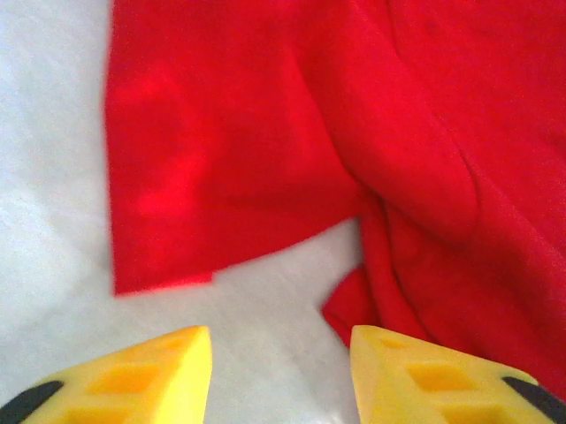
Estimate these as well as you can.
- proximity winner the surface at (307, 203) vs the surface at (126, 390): The surface at (126, 390)
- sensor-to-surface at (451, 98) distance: 171 mm
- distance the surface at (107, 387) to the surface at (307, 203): 89 mm
